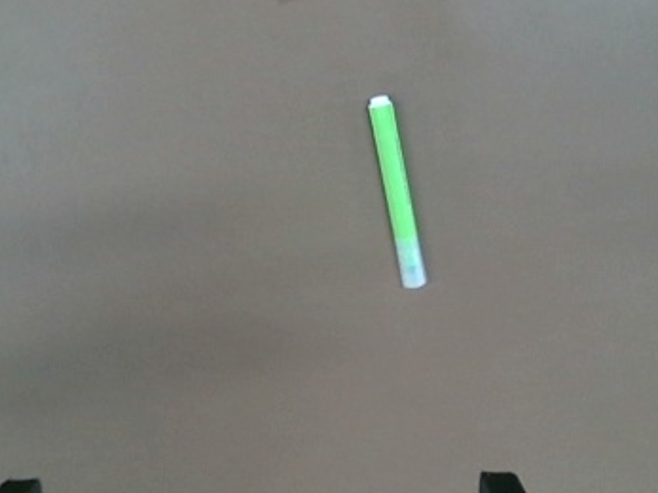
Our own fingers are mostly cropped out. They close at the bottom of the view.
### Report the depth value at the green pen.
I'd estimate 49.9 cm.

### teleop check: sideways distance from claw to the green pen?
From here, 6.8 cm right.

